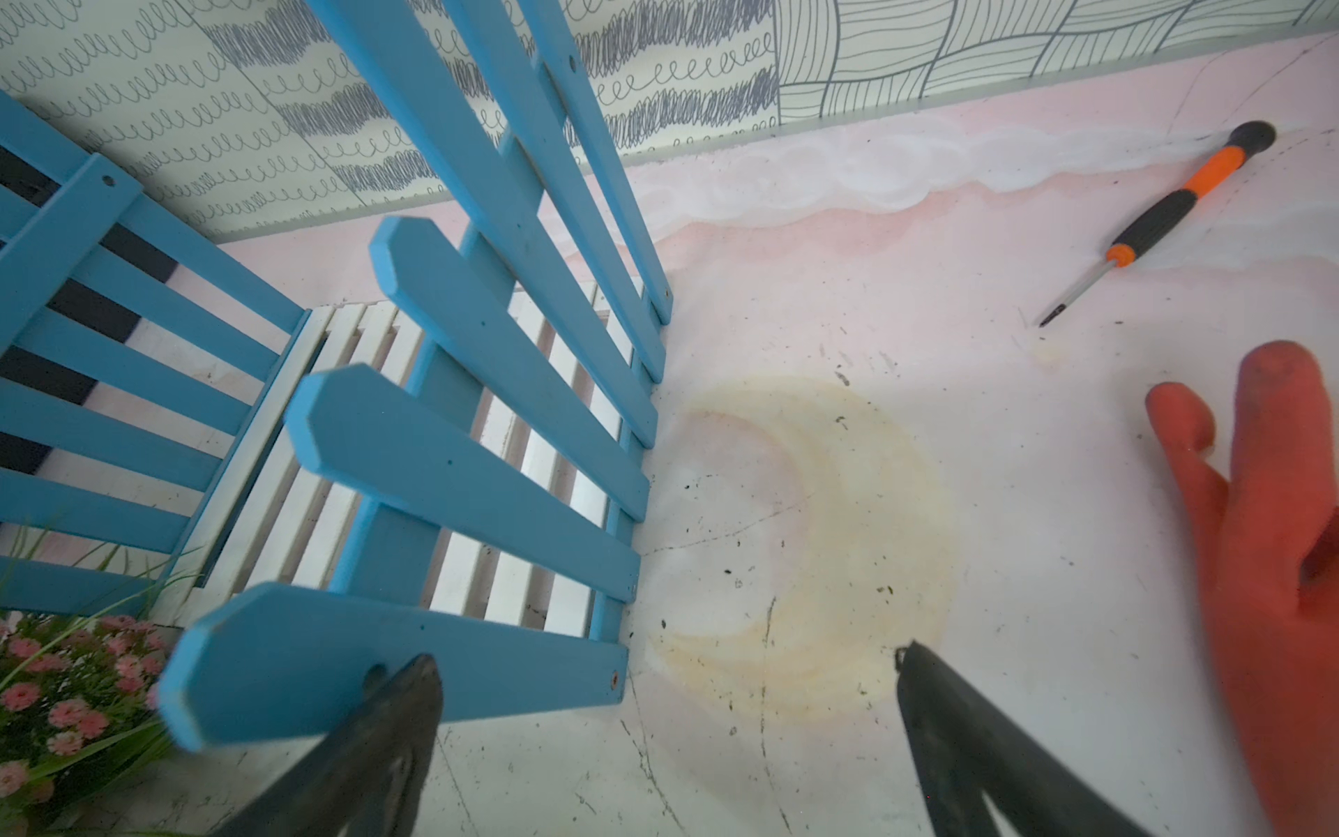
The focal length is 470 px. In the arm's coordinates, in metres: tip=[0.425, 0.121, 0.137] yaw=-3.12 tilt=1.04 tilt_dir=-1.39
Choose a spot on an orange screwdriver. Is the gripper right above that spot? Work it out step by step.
Orange screwdriver: pixel (1123, 251)
Spot straight below the gripper: (737, 701)
Offset right in the picture ≈ 0.198 m
Offset up in the picture ≈ 0.171 m
Picture right, in the arm's axes = (cos(yaw), sin(yaw)) = (cos(-3.12), sin(-3.12)) = (-1.000, -0.022)
Picture up, in the arm's axes = (-sin(yaw), cos(yaw)) = (0.022, -1.000)
Move = offset right × picture right + offset up × picture up = 0.198 × (-1.000, -0.022) + 0.171 × (0.022, -1.000) = (-0.194, -0.175) m
New position = tip + move = (0.425, 0.121) + (-0.194, -0.175) = (0.231, -0.054) m
Length of the move = √((-0.194)² + (-0.175)²) = 0.261 m
Lined up (within 0.02 m)? 0.261 ≥ 0.02, so no
